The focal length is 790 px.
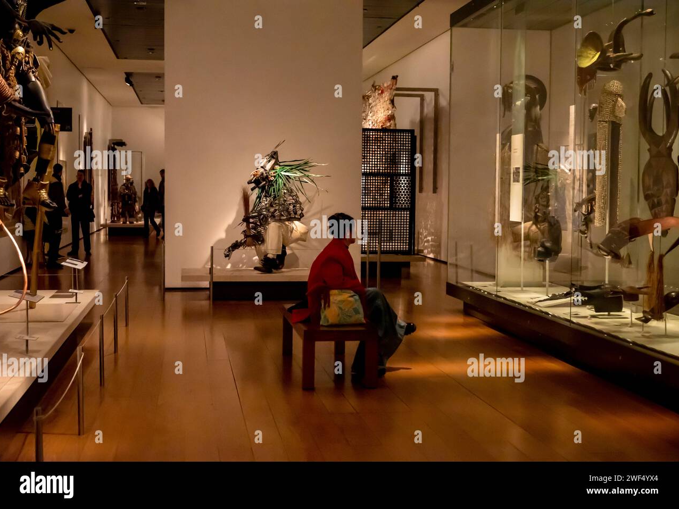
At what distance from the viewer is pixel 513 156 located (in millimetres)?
8447

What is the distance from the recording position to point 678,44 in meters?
5.55

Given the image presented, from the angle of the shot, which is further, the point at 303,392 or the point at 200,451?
the point at 303,392

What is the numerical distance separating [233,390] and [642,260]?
10.7 feet

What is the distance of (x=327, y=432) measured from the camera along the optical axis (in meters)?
4.86

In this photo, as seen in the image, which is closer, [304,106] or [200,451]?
[200,451]

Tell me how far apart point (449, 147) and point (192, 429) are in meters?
6.06

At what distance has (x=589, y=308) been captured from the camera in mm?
6662

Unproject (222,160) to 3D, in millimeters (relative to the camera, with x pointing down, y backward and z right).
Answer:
(-1368, -11491, -1706)

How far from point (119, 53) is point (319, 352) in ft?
41.6

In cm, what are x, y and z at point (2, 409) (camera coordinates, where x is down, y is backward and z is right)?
(78, -398, -170)

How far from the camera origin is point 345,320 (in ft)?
19.5

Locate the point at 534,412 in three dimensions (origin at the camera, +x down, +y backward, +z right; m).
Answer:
(1.09, -5.39, 1.34)

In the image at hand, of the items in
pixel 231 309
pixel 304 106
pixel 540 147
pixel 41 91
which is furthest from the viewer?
pixel 304 106

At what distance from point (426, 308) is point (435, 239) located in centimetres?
710

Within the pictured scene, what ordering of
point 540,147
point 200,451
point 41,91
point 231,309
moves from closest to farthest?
point 200,451 → point 41,91 → point 540,147 → point 231,309

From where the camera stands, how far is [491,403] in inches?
221

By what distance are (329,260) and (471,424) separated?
5.65 feet

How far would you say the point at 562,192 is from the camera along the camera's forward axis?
24.4ft

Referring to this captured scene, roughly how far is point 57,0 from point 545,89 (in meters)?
4.61

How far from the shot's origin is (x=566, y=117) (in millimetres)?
7294

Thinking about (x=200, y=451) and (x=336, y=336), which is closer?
(x=200, y=451)

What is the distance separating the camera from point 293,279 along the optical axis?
1057 cm
